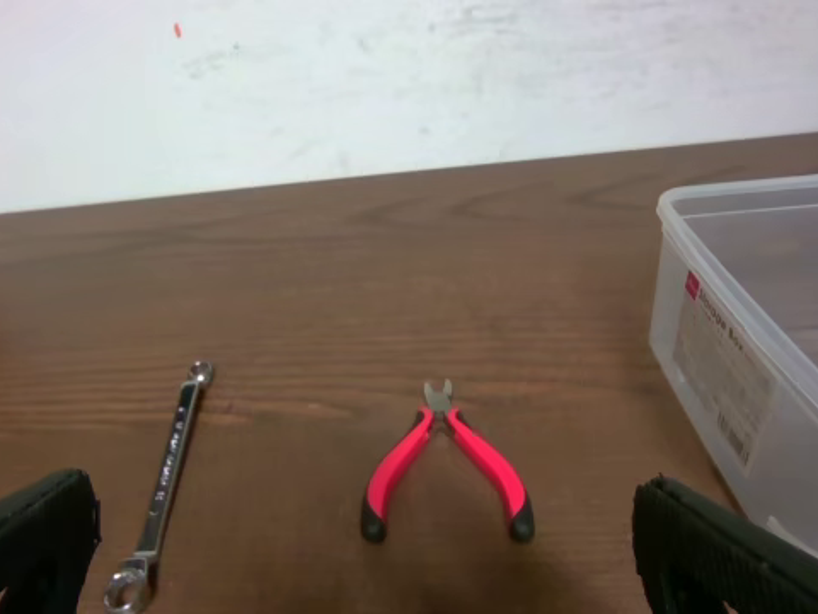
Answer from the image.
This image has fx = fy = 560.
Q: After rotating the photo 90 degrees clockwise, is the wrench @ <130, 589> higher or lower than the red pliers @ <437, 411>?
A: higher
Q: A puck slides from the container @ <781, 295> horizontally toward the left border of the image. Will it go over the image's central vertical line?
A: yes
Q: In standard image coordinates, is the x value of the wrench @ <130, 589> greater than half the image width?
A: no
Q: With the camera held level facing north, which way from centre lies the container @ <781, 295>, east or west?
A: east
